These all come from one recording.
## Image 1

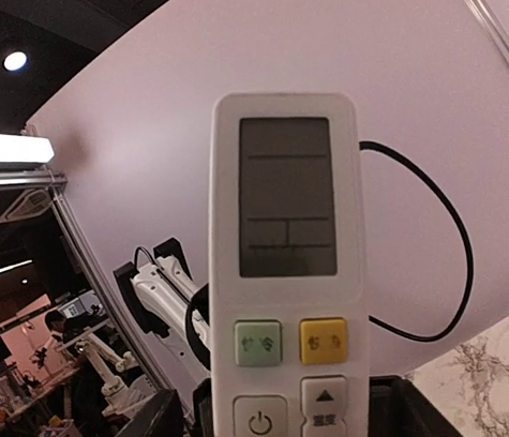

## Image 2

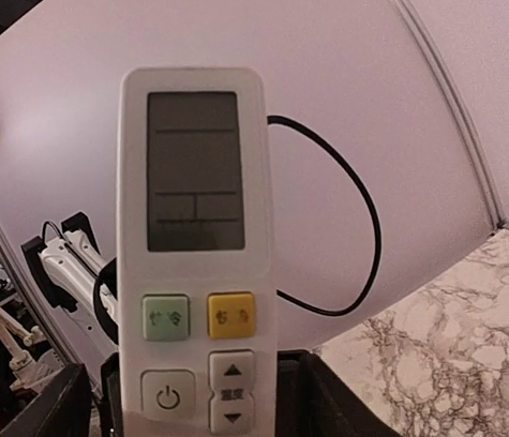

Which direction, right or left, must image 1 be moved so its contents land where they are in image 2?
left
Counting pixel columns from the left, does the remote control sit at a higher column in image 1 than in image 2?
yes
